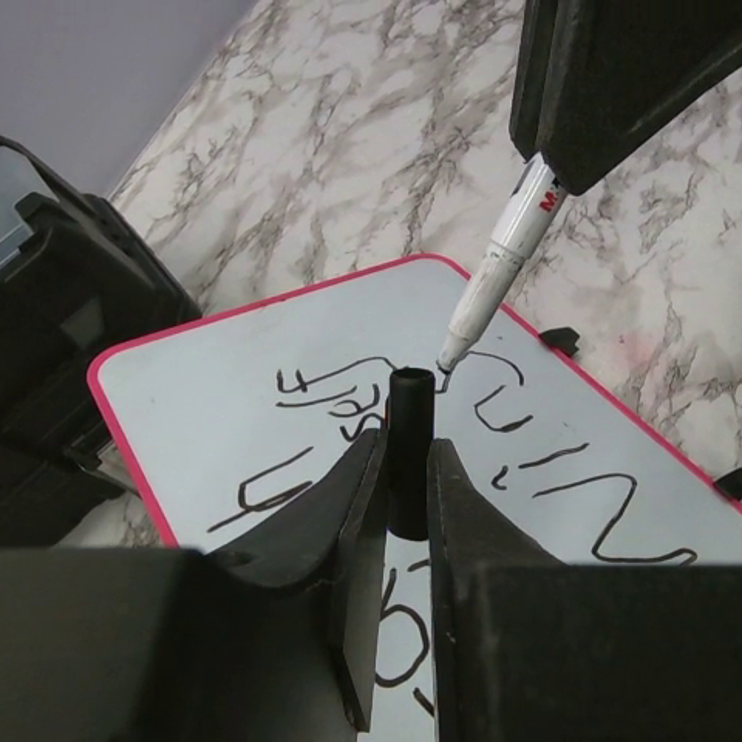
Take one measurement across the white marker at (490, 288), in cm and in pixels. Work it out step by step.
Actual size: about 4.7 cm
Edge pixels: (447, 373), (551, 171)
Size in the image = sqrt((551 - 447)^2 + (373 - 171)^2) = 227 px
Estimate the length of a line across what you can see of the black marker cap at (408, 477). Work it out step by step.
Actual size: about 4.2 cm
Edge pixels: (407, 538), (412, 368)
Size in the image = sqrt((412 - 407)^2 + (538 - 368)^2) = 170 px
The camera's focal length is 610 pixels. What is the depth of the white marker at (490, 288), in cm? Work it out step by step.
Depth = focal length * actual size / size in the image = 610 * 4.7 / 227 = 12.6 cm
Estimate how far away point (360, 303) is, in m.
0.44
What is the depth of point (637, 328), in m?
0.45
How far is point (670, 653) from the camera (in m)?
0.03
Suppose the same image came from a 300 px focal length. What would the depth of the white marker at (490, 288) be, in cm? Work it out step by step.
Depth = focal length * actual size / size in the image = 300 * 4.7 / 227 = 6.2 cm
